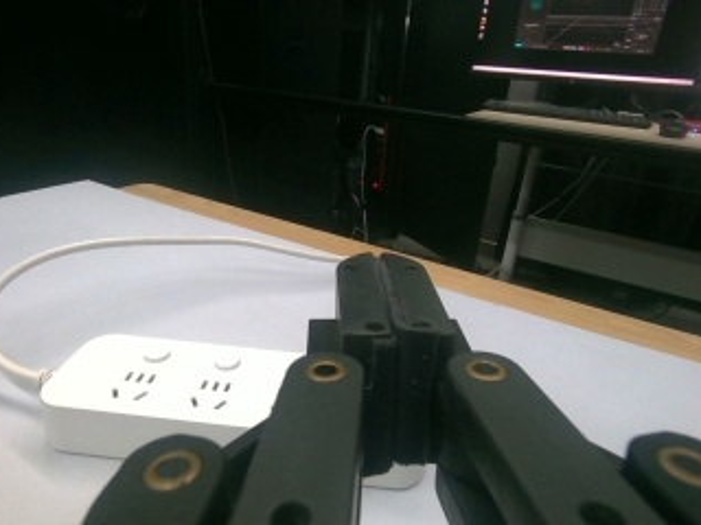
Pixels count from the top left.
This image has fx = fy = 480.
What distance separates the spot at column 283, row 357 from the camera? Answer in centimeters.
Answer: 28.6cm
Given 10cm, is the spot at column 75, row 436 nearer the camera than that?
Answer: nope
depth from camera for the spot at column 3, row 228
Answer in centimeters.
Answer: 49.5cm
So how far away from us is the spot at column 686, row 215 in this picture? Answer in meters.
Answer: 1.765m
